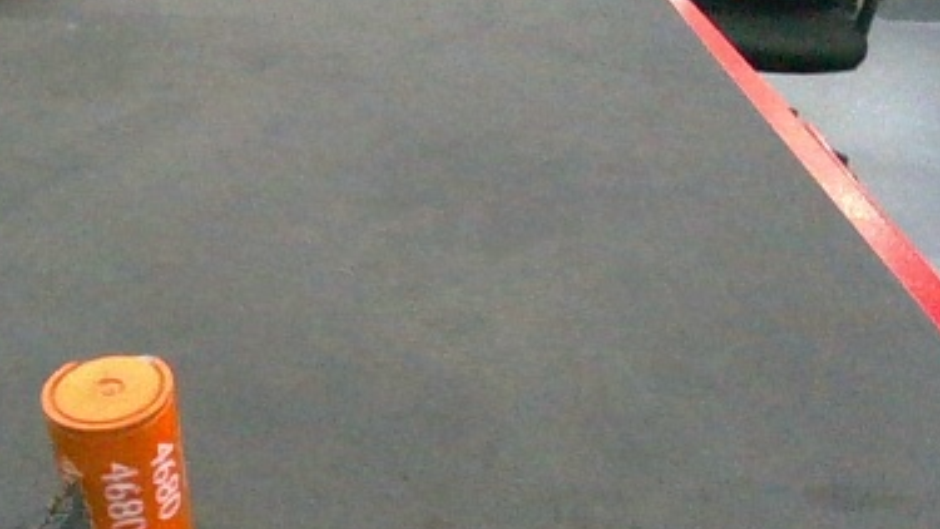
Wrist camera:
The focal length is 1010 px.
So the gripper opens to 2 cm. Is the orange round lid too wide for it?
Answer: yes
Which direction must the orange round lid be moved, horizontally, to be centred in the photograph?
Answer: right
